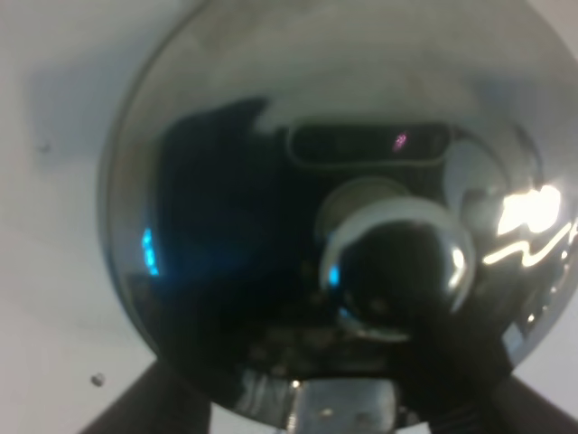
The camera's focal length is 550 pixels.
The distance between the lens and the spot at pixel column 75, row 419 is 18.2 centimetres.
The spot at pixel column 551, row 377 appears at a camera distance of 20.9 centimetres.
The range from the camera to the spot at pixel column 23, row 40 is 15.3 centimetres.
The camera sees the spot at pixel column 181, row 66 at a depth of 15.8 centimetres.
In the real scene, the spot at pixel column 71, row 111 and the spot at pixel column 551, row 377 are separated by 19.1 centimetres, point to point.
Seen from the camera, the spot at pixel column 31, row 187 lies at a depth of 16.2 centimetres.
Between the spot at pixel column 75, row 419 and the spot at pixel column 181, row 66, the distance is 11.9 centimetres.
